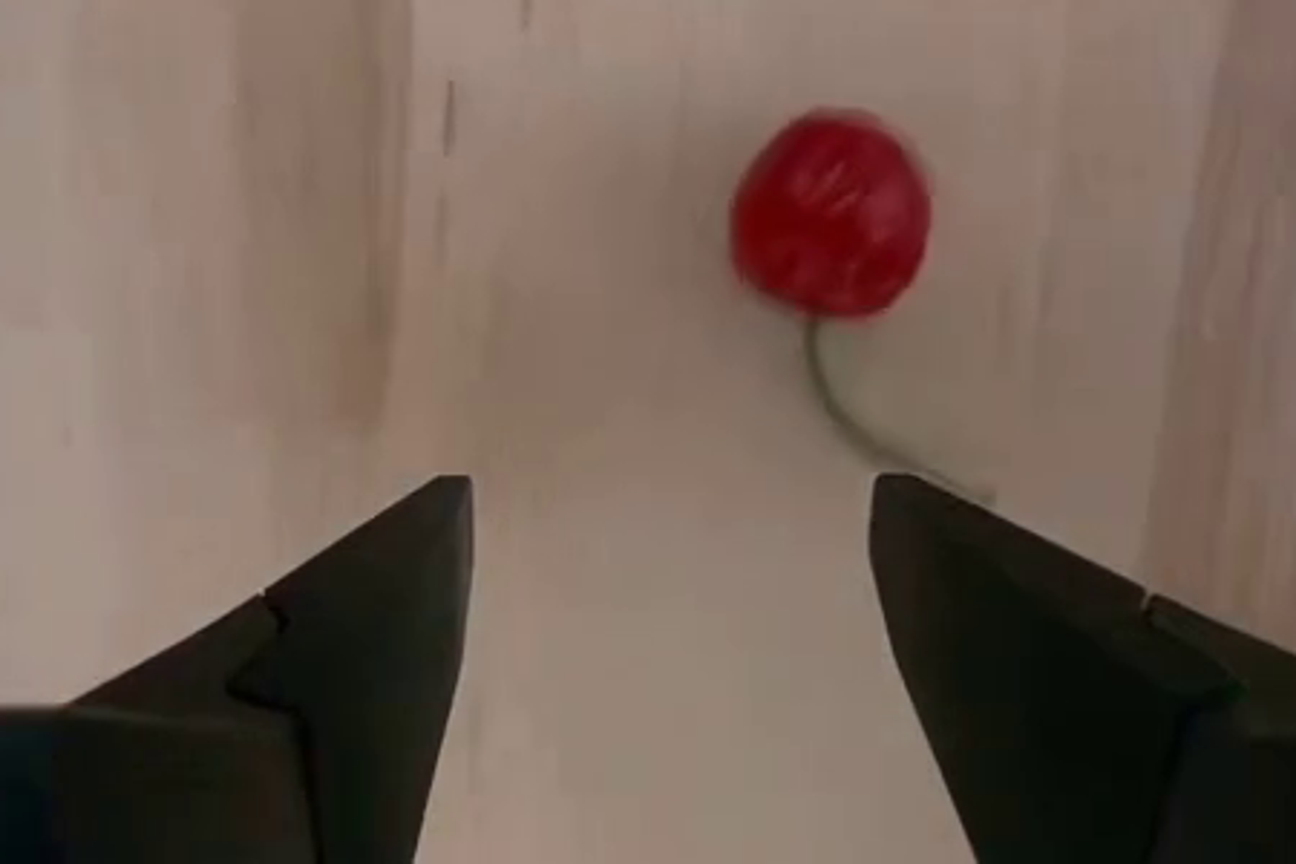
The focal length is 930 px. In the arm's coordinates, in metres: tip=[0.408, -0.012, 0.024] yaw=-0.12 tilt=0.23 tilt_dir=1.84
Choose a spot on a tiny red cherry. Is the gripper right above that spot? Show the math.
Tiny red cherry: at (828, 214)
Going straight down, the gripper lands at: (688, 446)
Error right in the picture ≈ 0.016 m
Error up in the picture ≈ 0.035 m
Picture right, in the arm's axes = (cos(yaw), sin(yaw)) = (cos(-0.12), sin(-0.12)) = (0.993, -0.120)
Picture up, in the arm's axes = (-sin(yaw), cos(yaw)) = (0.120, 0.993)
Move = error right * picture right + error up * picture up = 0.016 * (0.993, -0.120) + 0.035 * (0.120, 0.993) = (0.020, 0.033) m
New position = tip + move = (0.408, -0.012) + (0.020, 0.033) = (0.428, 0.021) m
Distance to move = sqrt(0.020^2 + 0.033^2) = 0.039 m
Lined up (within 0.02 m)? 0.039 >= 0.02, so no
